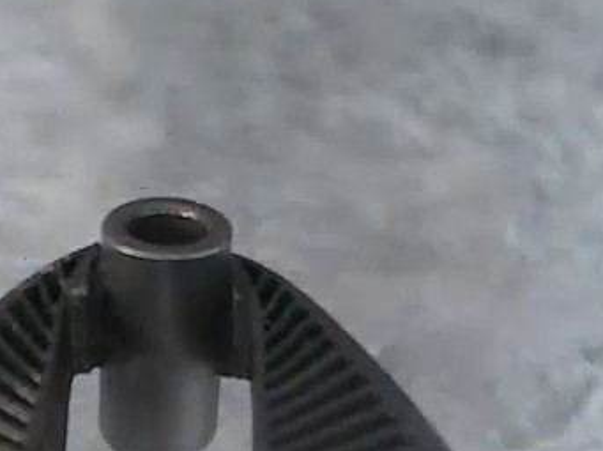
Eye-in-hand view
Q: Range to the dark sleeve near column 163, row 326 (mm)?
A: about 112 mm
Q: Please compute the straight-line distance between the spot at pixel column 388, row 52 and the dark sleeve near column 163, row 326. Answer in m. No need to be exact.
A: about 0.07 m
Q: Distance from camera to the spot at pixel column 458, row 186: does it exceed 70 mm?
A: yes
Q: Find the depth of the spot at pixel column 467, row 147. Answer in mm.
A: about 160 mm
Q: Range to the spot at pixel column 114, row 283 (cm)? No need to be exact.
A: about 11 cm
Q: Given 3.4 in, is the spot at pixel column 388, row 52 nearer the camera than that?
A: no
